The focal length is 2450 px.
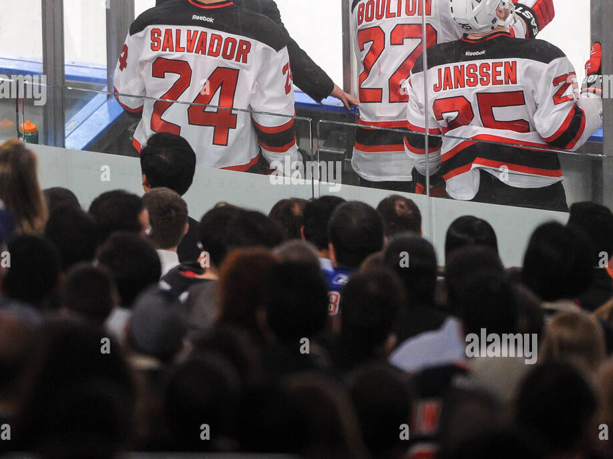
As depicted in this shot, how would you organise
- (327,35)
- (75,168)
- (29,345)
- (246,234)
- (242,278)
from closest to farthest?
(29,345) → (242,278) → (246,234) → (75,168) → (327,35)

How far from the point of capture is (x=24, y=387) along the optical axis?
3.88 meters

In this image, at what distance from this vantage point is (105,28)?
11780 mm

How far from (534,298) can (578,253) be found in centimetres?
75

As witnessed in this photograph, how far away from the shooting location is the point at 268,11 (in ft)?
36.4

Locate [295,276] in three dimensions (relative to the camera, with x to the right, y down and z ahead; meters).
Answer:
(-0.02, 0.09, 4.95)

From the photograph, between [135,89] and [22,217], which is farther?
[135,89]

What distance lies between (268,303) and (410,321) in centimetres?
65

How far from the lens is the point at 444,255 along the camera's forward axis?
27.5ft

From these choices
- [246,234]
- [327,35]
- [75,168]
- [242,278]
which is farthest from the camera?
[327,35]

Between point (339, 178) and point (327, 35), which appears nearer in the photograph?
point (339, 178)

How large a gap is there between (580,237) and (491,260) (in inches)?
17.8

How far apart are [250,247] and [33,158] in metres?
1.45

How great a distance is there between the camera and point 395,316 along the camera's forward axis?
5.02 m

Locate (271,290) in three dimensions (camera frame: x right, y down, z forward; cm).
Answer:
(-7, 12, 494)

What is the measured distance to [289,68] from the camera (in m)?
10.7

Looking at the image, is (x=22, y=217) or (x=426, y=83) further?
(x=426, y=83)

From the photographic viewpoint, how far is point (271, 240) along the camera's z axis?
263 inches

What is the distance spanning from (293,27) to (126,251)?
5.78 metres

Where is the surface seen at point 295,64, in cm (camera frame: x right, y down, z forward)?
(-5, -73, 1081)

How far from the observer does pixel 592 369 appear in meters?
4.84

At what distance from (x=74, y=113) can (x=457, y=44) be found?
64.2 inches

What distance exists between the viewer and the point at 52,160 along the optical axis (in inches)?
376
